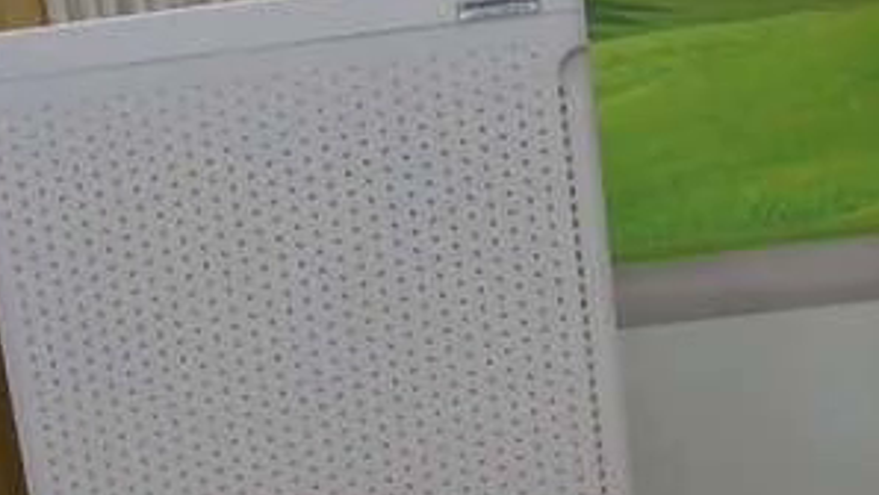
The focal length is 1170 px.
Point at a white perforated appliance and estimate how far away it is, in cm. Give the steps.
Pixel: (299, 251)
Edge pixels: (18, 424), (613, 364)
Apparent span = √((613 - 18)² + (424 - 364)²) = 598 px
True span ≈ 54.1 cm
Depth = focal length · true span / apparent span = 1170 · 54.1 / 598 = 105.8 cm
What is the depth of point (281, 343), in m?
1.03
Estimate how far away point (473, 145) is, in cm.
98.8
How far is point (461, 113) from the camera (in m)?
0.98
